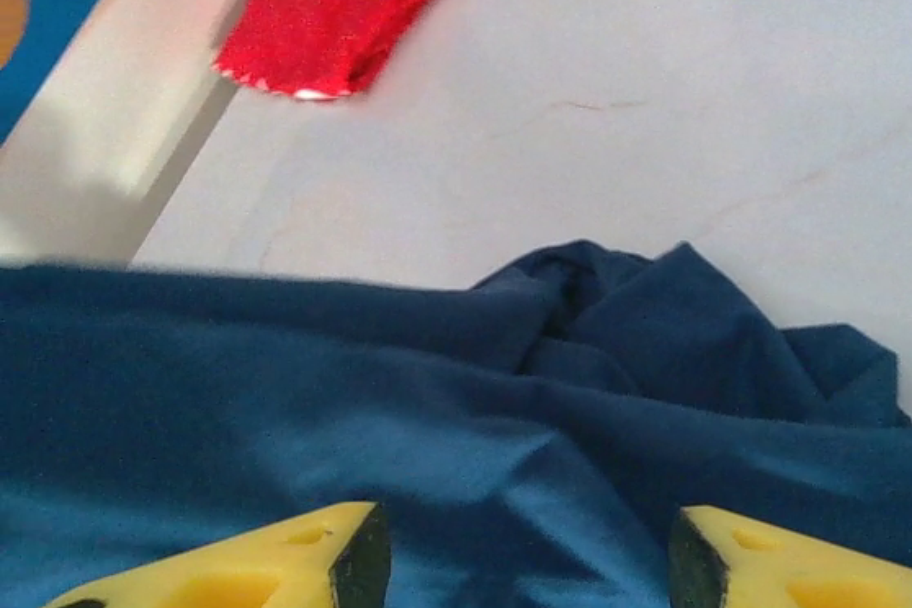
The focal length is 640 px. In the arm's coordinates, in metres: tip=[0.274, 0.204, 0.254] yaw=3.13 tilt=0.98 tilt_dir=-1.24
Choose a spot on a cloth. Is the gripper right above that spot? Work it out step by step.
Cloth: pixel (543, 535)
Going straight down, the gripper lands at: (764, 580)
Offset right in the image: about -0.032 m
Offset up in the image: about 0.008 m
Image right, in the arm's axes = (cos(yaw), sin(yaw)) = (cos(3.13), sin(3.13)) = (-1.000, 0.012)
Image up, in the arm's axes = (-sin(yaw), cos(yaw)) = (-0.012, -1.000)
Move = offset right * image right + offset up * image up = -0.032 * (-1.000, 0.012) + 0.008 * (-0.012, -1.000) = (0.032, -0.008) m
Target = tip + move = (0.274, 0.204) + (0.032, -0.008) = (0.306, 0.196) m
Distance to move = sqrt(0.032^2 + (-0.008)^2) = 0.033 m
Lined up (within 0.02 m)? 0.033 >= 0.02, so no
